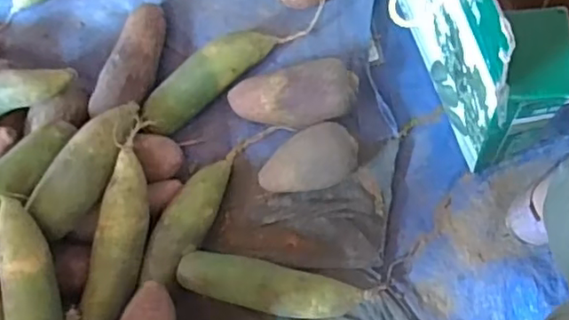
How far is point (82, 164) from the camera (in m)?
0.69
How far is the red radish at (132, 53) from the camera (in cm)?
78.8
